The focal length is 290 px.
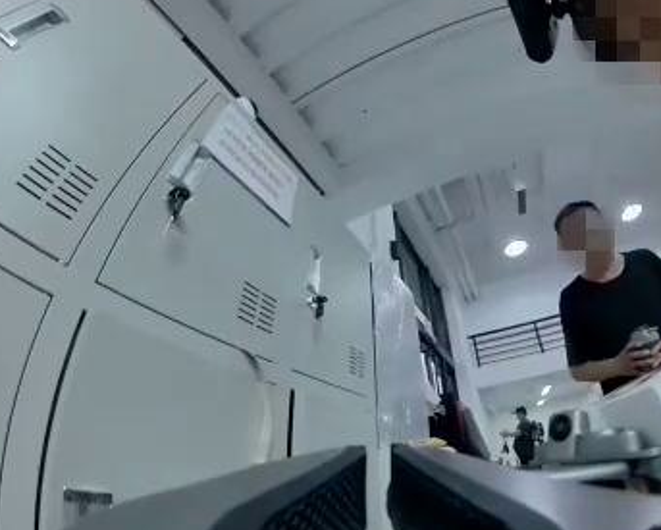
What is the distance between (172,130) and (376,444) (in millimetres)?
688

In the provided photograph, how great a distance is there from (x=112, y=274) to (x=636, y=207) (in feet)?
21.382

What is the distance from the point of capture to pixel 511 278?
17.540ft

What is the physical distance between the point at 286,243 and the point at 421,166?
4.148 ft

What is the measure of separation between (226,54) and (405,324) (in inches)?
57.03

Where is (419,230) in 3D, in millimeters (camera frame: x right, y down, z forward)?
(1432, -591, 4646)

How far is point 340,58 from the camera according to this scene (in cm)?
135.6

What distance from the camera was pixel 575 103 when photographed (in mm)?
1213

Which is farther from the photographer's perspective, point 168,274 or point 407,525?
point 168,274

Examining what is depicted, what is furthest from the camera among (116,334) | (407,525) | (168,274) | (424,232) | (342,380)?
(424,232)

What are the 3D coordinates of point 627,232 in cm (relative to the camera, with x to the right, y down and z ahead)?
(549.5, -84.8, 389.9)

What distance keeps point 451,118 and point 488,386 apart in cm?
512.3

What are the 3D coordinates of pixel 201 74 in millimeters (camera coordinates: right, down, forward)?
(-236, -345, 480)

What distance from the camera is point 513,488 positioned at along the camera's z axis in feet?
0.179

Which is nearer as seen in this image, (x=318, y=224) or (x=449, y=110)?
(x=318, y=224)

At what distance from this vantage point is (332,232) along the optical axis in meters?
0.732

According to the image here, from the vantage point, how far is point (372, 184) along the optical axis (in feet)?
5.421

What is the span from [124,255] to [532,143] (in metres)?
1.795

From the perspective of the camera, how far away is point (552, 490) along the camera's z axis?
1.89 inches

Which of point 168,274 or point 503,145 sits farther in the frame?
point 503,145

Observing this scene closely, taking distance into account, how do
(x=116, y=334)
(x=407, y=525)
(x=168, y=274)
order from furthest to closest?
(x=168, y=274) → (x=116, y=334) → (x=407, y=525)

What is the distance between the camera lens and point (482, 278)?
18.093 feet

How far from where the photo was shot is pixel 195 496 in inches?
2.46
